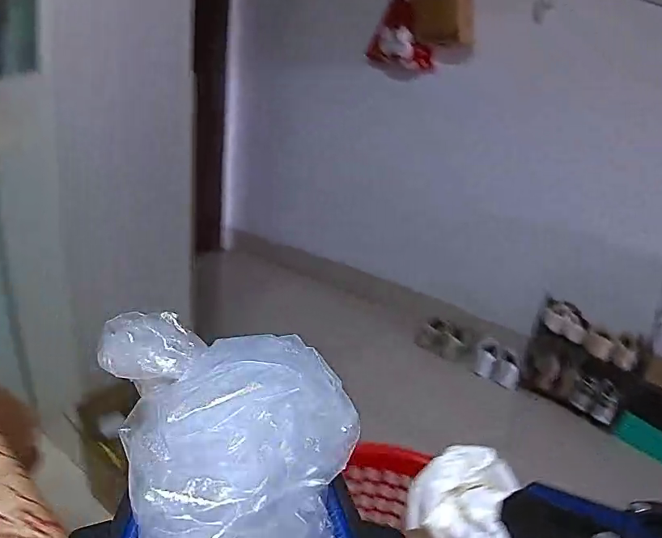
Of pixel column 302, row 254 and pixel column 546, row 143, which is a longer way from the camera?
pixel column 302, row 254
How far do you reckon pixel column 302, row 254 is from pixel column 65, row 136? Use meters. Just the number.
1.62
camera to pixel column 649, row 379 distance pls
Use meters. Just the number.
1.40
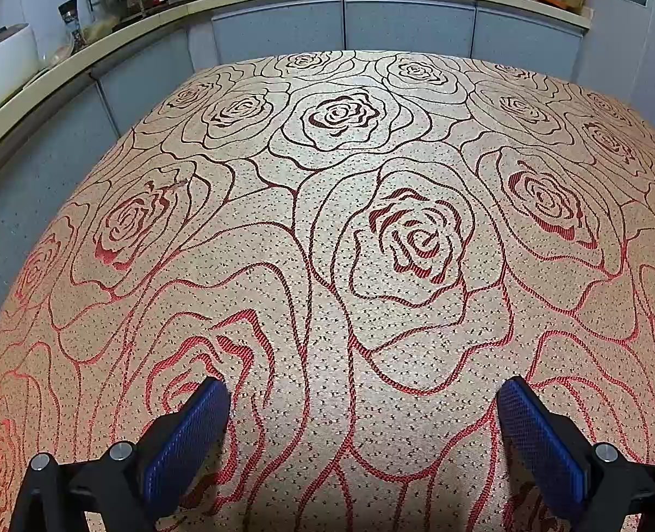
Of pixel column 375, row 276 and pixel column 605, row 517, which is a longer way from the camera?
pixel column 375, row 276
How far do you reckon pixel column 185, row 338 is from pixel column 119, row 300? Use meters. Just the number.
0.05
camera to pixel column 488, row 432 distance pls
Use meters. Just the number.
0.09
